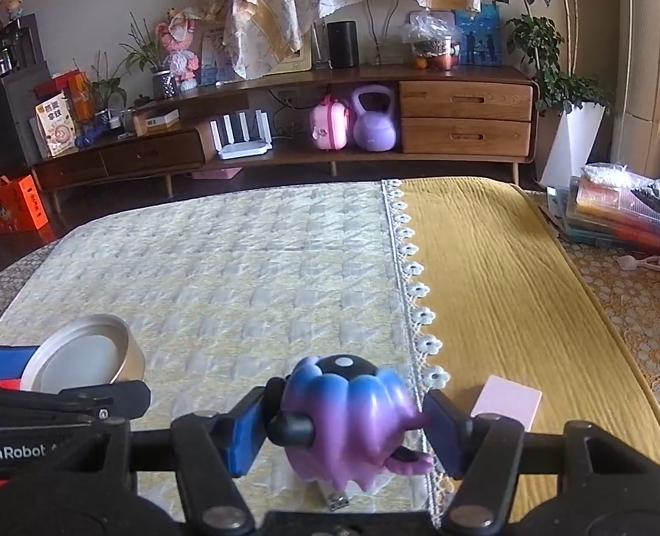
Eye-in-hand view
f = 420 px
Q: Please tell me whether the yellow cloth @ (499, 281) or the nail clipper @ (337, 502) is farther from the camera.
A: The yellow cloth
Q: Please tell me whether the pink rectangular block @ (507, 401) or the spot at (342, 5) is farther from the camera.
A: The spot at (342, 5)
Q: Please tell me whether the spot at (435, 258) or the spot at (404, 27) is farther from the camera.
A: The spot at (404, 27)
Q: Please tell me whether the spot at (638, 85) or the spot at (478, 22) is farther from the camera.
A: The spot at (478, 22)
